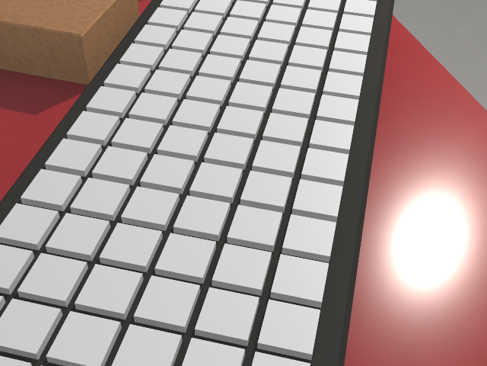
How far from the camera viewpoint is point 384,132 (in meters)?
0.290

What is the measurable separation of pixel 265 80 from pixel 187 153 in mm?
61

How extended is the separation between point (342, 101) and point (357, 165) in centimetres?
3.9

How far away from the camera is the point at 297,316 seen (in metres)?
0.192

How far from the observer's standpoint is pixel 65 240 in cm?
21.3

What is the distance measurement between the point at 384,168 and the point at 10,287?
0.156 metres

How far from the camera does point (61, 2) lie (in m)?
0.314

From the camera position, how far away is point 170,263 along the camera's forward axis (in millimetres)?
206

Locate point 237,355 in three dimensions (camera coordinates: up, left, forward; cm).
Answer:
(-4.9, 0.2, 18.2)

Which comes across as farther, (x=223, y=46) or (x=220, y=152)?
(x=223, y=46)

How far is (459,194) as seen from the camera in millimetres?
260

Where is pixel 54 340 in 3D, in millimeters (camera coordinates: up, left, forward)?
(-46, 56, 188)

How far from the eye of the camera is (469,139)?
0.287 meters

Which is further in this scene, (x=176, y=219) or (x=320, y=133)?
(x=320, y=133)

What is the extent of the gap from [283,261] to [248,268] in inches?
0.47

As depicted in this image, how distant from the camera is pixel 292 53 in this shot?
30.3 cm

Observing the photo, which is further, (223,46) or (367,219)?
(223,46)
